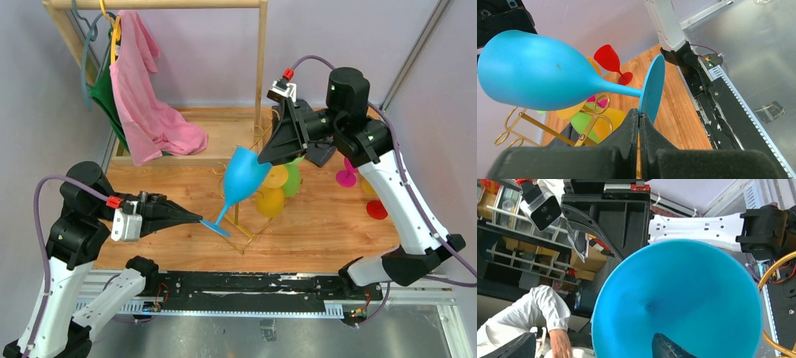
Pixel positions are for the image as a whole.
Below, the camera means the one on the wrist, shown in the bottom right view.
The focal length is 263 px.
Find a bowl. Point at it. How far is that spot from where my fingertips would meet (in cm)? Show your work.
Where the fingertips would meet: pixel (592, 338), depth ≈ 14.9 cm
Bowl: pixel (681, 316), depth ≈ 14.4 cm
Forward = object depth − fingertip depth = 14.4 − 14.9 = -0.5 cm
Right of the fingertips ≈ 4.9 cm
Down from the fingertips ≈ -1.3 cm
Distance = √(forward² + right² + down²) = √((-0.5)² + 4.9² + (-1.3)²) = 5.1 cm
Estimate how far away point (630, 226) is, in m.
0.29
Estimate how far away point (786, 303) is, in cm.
53.8
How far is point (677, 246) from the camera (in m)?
0.12
